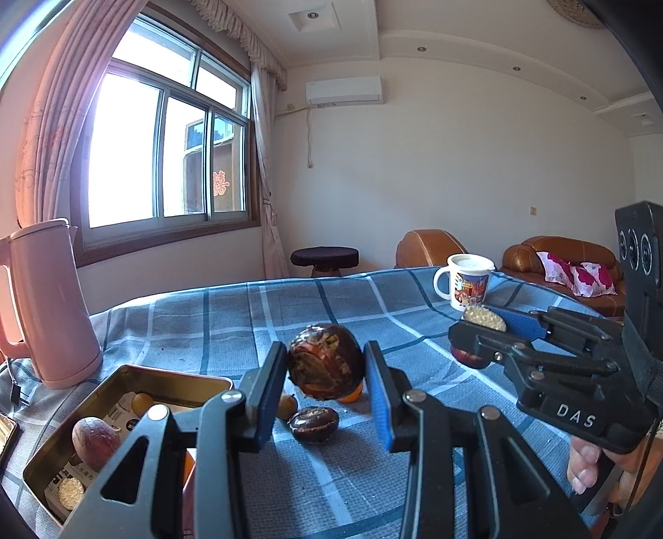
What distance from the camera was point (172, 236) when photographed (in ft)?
4.164

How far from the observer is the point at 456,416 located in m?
0.069

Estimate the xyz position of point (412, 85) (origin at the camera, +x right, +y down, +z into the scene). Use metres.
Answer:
(0.922, -2.075, 1.934)

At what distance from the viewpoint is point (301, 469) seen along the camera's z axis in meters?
0.159

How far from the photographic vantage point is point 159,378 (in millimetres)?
209

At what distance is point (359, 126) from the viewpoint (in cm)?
219.2

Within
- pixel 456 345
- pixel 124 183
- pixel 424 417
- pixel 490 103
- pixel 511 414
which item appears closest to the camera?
pixel 424 417

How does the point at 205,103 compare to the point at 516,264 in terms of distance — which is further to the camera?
the point at 516,264

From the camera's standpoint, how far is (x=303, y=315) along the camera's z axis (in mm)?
416

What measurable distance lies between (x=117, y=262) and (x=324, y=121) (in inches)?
90.25

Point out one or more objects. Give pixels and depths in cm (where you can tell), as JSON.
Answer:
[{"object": "purplish fruit", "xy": [95, 442]}, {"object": "open tin", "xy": [174, 379], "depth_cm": 20.8}, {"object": "blue checked cloth", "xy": [290, 306], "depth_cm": 42.5}]

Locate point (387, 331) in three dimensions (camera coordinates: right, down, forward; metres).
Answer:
(0.100, 0.076, 0.390)

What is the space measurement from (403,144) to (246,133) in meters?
1.523

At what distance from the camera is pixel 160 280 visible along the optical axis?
1.199 metres

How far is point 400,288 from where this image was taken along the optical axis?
1.615ft

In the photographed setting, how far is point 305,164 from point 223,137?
35.90 inches

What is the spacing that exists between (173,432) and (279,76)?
2.989 m

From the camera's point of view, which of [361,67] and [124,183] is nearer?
[124,183]
